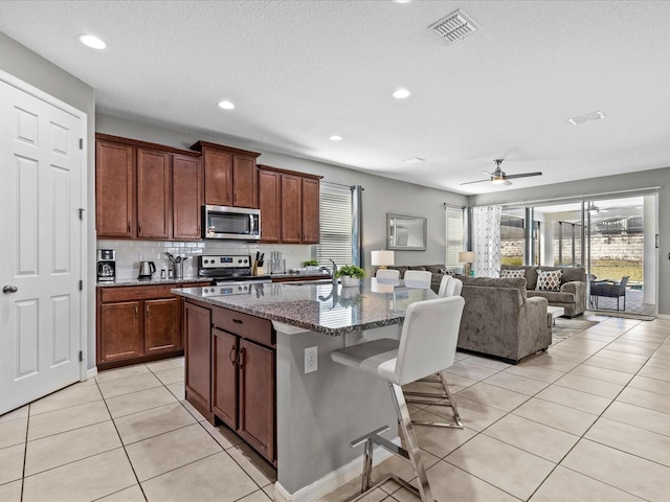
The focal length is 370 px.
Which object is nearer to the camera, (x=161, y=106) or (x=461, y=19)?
(x=461, y=19)

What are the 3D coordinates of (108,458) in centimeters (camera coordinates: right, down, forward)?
(-127, 117, 206)

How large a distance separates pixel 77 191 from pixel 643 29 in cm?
454

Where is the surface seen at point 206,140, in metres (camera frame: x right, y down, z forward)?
(-1.71, -1.47, 4.89)

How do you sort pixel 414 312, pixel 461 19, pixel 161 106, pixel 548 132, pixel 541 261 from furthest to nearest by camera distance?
pixel 541 261, pixel 548 132, pixel 161 106, pixel 461 19, pixel 414 312

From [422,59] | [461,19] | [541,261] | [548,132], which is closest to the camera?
[461,19]

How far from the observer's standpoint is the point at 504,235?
29.1 feet

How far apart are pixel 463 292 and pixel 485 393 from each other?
135 centimetres

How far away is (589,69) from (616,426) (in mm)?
2731

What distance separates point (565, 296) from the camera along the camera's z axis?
255 inches

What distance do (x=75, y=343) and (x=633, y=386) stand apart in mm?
4887

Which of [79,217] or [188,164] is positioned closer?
[79,217]

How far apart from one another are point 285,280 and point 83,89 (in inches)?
119

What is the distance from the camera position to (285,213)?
527 cm

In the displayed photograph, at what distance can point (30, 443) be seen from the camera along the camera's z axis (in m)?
2.22

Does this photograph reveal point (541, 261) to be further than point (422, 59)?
Yes

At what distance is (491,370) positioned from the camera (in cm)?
364

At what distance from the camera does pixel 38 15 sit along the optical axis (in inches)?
94.3

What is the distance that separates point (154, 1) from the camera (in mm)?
2268

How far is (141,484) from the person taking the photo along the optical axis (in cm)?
183

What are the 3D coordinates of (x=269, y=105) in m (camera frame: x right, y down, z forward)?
(-0.68, -1.52, 3.82)

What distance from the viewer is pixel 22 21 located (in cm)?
246

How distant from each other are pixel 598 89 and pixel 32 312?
519 centimetres
